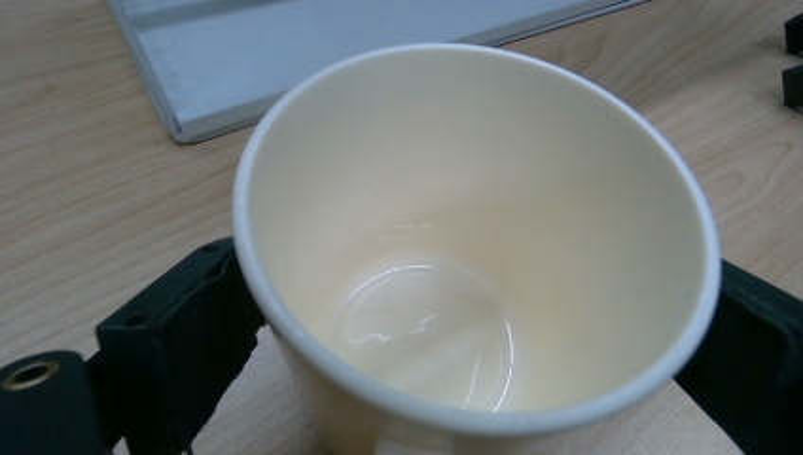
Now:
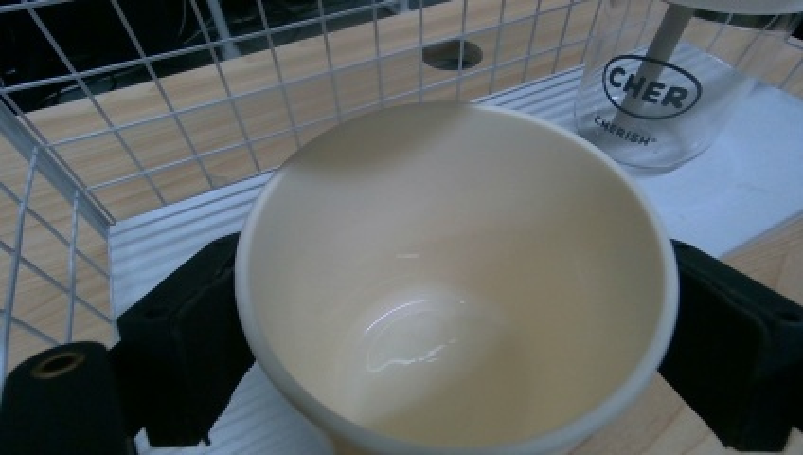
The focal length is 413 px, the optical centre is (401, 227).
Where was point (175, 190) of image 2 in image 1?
out of view
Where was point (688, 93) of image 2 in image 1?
out of view
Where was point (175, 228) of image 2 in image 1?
out of view
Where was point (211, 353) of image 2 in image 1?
on the gripper
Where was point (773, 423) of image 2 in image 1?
on the gripper
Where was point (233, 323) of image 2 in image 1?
on the gripper
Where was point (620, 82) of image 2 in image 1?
out of view
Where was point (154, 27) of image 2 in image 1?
out of view
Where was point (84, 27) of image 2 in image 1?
out of view
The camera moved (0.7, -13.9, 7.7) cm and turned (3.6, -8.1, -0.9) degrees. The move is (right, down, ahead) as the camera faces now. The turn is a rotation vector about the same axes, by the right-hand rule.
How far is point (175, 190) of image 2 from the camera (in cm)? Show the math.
In image 1: out of view, so can't triangulate
Depth ≈ 23.8 cm
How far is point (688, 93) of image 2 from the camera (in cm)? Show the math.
In image 1: out of view, so can't triangulate
Depth ≈ 17.2 cm
